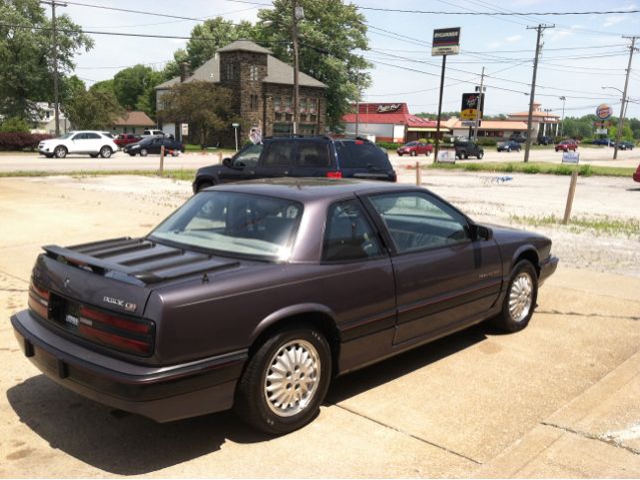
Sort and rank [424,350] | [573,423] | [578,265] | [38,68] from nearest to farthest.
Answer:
[573,423]
[424,350]
[578,265]
[38,68]

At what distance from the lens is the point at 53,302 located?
368cm

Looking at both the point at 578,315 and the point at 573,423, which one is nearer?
the point at 573,423

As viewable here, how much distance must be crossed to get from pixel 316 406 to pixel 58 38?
69418 mm

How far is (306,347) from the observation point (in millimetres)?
3736

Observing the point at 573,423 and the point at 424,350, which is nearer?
the point at 573,423

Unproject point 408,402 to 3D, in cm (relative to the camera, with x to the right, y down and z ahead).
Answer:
(63, 115, 424)

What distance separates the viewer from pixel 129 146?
44613 mm

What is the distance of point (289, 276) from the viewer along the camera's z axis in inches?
144

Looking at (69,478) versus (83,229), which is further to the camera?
(83,229)

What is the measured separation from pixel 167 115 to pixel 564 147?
165ft

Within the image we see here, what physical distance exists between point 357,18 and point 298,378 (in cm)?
7903

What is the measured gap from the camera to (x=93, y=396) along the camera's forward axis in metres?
3.26

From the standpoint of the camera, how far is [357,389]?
449cm

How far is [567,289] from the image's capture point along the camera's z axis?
751cm

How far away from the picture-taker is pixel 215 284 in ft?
11.0

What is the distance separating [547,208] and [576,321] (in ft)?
36.4

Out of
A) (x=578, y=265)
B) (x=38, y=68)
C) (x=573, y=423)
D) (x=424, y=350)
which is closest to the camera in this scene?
(x=573, y=423)

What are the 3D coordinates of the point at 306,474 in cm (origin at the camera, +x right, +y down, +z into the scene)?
(-7, 129, 327)

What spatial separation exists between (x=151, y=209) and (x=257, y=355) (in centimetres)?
1094

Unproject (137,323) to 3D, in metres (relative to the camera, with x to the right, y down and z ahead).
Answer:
(-0.96, 0.44, 3.15)

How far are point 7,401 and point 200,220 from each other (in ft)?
5.96

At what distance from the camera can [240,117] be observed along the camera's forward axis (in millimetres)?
64992
